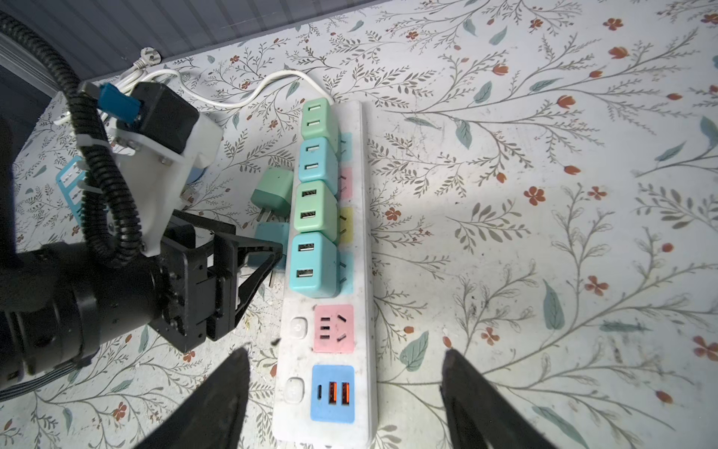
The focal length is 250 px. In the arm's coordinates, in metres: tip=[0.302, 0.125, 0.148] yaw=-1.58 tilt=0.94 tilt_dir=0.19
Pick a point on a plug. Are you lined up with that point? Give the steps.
Plug: at (312, 260)
Going straight down, the gripper lands at: (385, 353)
Error right in the image ≈ -0.039 m
Error up in the image ≈ 0.058 m
Image right, in the arm's axes = (cos(yaw), sin(yaw)) = (cos(-1.58), sin(-1.58)) = (-0.009, -1.000)
Image up, in the arm's axes = (-sin(yaw), cos(yaw)) = (1.000, -0.009)
Move = error right × image right + error up × image up = -0.039 × (-0.009, -1.000) + 0.058 × (1.000, -0.009) = (0.058, 0.038) m
Goal = tip + move = (0.302, 0.125) + (0.058, 0.038) = (0.360, 0.163) m
Length of the move = √(0.058² + 0.038²) = 0.069 m
Lined up (within 0.02 m)? 0.069 ≥ 0.02, so no
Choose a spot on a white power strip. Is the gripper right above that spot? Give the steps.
White power strip: at (295, 426)
Going straight down, the gripper lands at: (385, 353)
Error right in the image ≈ -0.068 m
Error up in the image ≈ -0.045 m
Image right, in the arm's axes = (cos(yaw), sin(yaw)) = (cos(-1.58), sin(-1.58)) = (-0.009, -1.000)
Image up, in the arm's axes = (-sin(yaw), cos(yaw)) = (1.000, -0.009)
Move = error right × image right + error up × image up = -0.068 × (-0.009, -1.000) + (-0.045) × (1.000, -0.009) = (-0.044, 0.068) m
Goal = tip + move = (0.302, 0.125) + (-0.044, 0.068) = (0.258, 0.193) m
Length of the move = √((-0.044)² + 0.068²) = 0.081 m
Lined up (within 0.02 m)? 0.081 ≥ 0.02, so no
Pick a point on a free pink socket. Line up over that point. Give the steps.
Free pink socket: at (333, 318)
Going straight down, the gripper lands at: (385, 353)
Error right in the image ≈ -0.038 m
Error up in the image ≈ 0.025 m
Image right, in the arm's axes = (cos(yaw), sin(yaw)) = (cos(-1.58), sin(-1.58)) = (-0.009, -1.000)
Image up, in the arm's axes = (-sin(yaw), cos(yaw)) = (1.000, -0.009)
Move = error right × image right + error up × image up = -0.038 × (-0.009, -1.000) + 0.025 × (1.000, -0.009) = (0.025, 0.038) m
Goal = tip + move = (0.302, 0.125) + (0.025, 0.038) = (0.327, 0.163) m
Length of the move = √(0.025² + 0.038²) = 0.045 m
Lined up already (within 0.02 m)? 0.045 ≥ 0.02, so no
